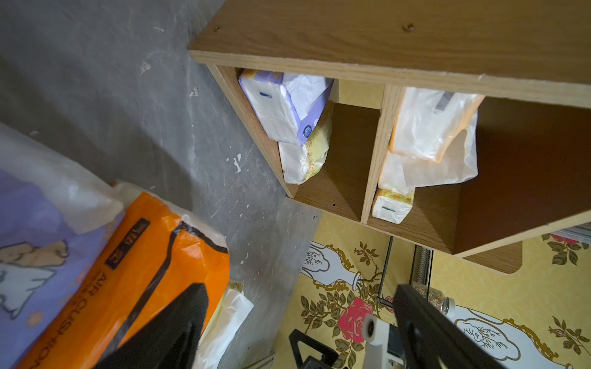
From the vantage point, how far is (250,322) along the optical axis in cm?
43.9

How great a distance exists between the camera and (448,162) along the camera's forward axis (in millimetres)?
192

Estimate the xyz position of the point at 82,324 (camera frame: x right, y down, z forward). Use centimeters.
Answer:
(-9.6, 6.1, 9.2)

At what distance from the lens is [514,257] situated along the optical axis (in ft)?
1.04

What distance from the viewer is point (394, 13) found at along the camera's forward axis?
13.8cm

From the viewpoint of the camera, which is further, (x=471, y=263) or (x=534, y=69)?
(x=471, y=263)

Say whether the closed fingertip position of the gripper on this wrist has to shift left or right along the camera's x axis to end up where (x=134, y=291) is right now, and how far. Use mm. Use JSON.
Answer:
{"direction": "left", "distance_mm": 81}

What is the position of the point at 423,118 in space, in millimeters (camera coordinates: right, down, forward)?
(98, -44, 160)

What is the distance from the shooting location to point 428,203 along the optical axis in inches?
14.82

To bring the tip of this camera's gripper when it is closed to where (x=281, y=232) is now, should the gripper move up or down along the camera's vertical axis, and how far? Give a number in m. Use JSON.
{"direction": "down", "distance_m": 0.066}

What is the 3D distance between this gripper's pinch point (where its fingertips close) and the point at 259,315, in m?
0.46

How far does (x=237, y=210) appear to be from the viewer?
0.30 meters

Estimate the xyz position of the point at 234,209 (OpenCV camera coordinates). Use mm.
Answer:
(-88, 40, 289)

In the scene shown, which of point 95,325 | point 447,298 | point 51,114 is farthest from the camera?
point 447,298

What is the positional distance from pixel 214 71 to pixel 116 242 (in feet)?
0.48

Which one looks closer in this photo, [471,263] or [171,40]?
[171,40]

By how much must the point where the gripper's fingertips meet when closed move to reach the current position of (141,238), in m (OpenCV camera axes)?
(-0.084, -0.020, 0.017)

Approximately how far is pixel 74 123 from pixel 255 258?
1.047 ft

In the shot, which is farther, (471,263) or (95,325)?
(471,263)

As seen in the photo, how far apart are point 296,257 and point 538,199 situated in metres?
0.56

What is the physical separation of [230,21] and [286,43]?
6.8 centimetres

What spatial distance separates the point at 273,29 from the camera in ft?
0.53

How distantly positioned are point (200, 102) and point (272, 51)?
0.09 metres

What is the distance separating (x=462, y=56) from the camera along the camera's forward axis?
11.1cm

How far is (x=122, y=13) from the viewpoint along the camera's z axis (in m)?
0.13

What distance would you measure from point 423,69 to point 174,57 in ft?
0.59

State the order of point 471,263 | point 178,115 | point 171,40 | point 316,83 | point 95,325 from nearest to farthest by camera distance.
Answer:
point 95,325 → point 171,40 → point 178,115 → point 316,83 → point 471,263
